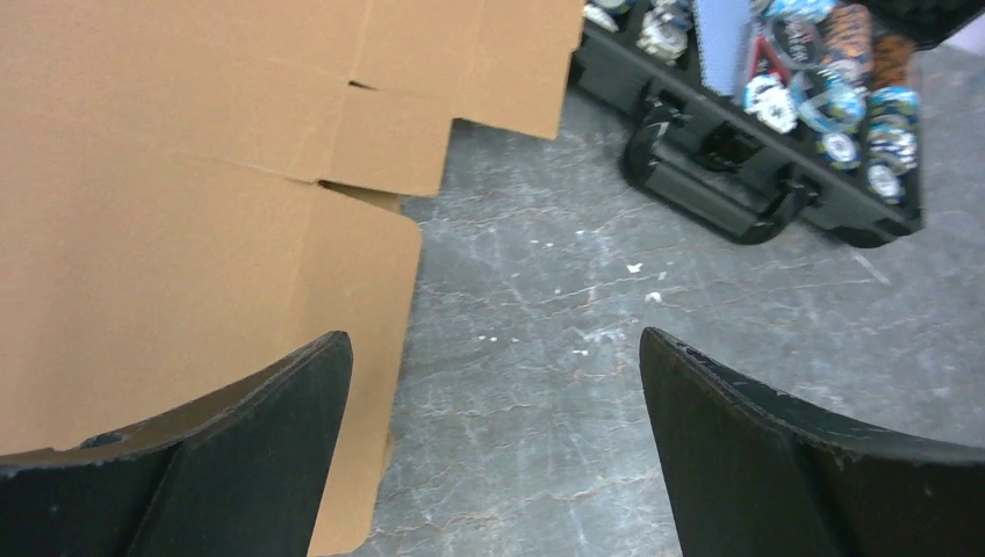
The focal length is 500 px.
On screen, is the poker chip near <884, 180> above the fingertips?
Yes.
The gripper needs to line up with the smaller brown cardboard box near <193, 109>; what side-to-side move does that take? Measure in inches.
Left by 6.1 in.
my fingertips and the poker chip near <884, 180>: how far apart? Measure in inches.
15.7 in.
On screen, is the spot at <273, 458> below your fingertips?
Yes.
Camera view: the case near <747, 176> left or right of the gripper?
Right.
